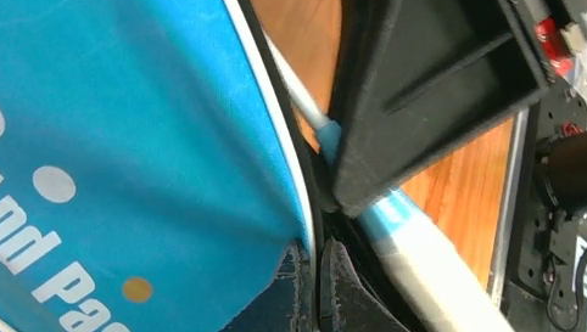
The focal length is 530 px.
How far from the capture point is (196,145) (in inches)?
5.51

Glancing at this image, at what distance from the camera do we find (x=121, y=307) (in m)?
0.16

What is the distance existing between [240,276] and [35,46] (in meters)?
0.08

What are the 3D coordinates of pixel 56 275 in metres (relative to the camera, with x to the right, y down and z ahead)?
(-0.073, 0.034, 0.165)

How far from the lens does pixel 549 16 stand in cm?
17.4

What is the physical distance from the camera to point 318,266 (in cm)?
12.6

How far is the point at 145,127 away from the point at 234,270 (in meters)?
0.05

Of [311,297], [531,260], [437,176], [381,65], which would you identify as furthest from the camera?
[531,260]

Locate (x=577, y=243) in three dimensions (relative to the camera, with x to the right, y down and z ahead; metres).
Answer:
(0.232, 0.064, 0.413)

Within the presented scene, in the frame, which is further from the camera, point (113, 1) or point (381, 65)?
point (381, 65)

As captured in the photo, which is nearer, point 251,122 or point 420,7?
point 251,122

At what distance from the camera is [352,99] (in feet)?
0.56

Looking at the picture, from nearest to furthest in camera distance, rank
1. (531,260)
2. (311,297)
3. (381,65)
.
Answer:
1. (311,297)
2. (381,65)
3. (531,260)

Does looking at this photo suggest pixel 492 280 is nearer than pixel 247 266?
No

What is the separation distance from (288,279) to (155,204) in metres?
0.05

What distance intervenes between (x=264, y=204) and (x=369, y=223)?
0.179 feet

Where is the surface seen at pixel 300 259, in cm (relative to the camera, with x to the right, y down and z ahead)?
(0.2, 2.3, 12.6)

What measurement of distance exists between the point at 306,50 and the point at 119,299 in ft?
0.63

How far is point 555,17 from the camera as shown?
172mm

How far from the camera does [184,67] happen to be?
0.14 metres

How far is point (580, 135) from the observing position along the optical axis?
1.265 ft

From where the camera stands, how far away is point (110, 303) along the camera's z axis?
6.46 inches

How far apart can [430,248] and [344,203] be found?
0.123 ft
